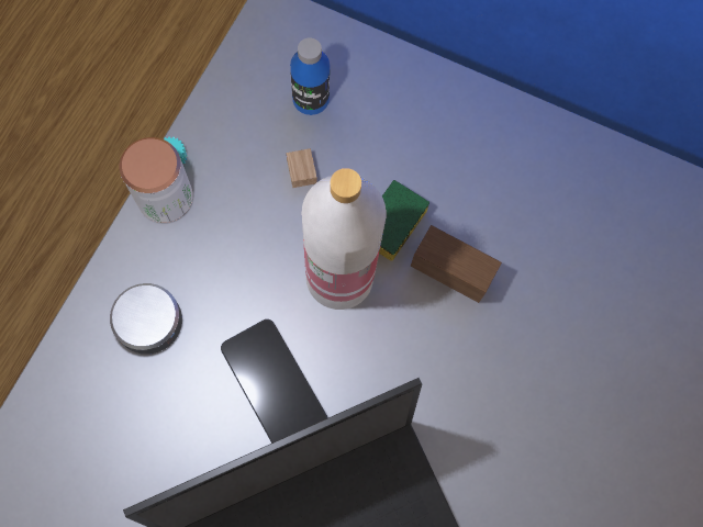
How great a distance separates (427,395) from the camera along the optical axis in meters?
1.057

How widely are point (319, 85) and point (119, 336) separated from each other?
408 millimetres

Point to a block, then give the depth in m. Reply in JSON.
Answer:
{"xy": [455, 264], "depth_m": 1.056}

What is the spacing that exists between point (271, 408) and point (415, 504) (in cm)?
20.8

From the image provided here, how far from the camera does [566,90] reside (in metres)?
1.387

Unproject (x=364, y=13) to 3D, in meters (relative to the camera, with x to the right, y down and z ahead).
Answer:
(0.022, -0.429, 1.449)

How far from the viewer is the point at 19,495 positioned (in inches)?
39.54

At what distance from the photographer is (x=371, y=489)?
1.007 metres

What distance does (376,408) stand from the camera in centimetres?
86.3

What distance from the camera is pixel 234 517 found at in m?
0.992

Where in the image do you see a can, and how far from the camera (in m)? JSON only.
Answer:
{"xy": [156, 179], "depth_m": 1.015}

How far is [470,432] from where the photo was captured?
104.5cm

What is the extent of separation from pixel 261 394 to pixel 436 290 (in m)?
0.261

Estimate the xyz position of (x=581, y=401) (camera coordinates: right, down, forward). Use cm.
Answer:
(28.9, 17.3, 106.1)

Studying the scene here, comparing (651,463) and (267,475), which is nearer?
(267,475)

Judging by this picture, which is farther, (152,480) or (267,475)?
(152,480)

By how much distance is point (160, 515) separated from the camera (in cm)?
86.8

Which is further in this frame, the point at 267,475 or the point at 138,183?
the point at 138,183

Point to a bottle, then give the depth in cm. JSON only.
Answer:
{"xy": [342, 238], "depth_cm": 85.2}

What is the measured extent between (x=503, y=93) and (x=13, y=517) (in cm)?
83.9
